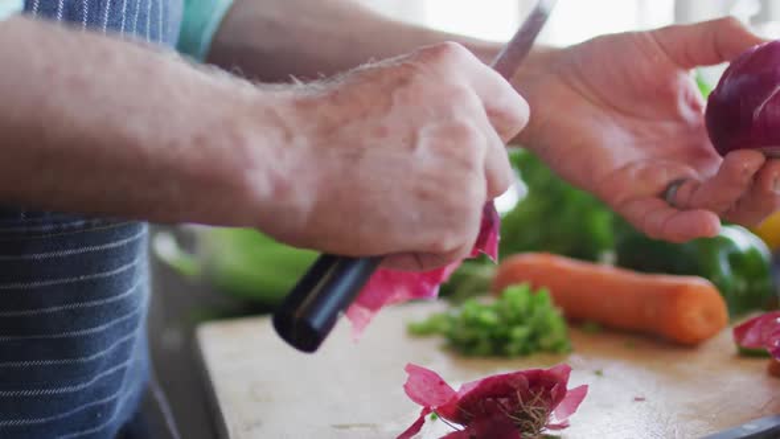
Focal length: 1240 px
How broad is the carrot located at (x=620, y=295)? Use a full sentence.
The span of the carrot located at (x=620, y=295) from edge to edge is 1.4 inches.

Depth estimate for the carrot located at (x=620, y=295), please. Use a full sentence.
Looking through the camera, the carrot located at (x=620, y=295) is about 31.0 inches away.

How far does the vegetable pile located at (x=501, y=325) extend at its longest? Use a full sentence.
The real-world length of the vegetable pile located at (x=501, y=325) comes to approximately 3.7 inches.

